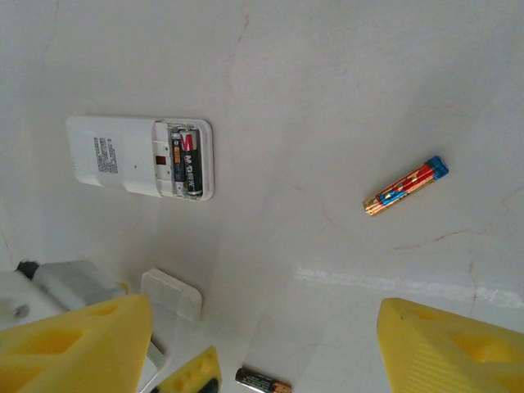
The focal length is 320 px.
> In the real world, how wide is the remote? Give it in inches. Answer in JSON.
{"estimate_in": 2.1}
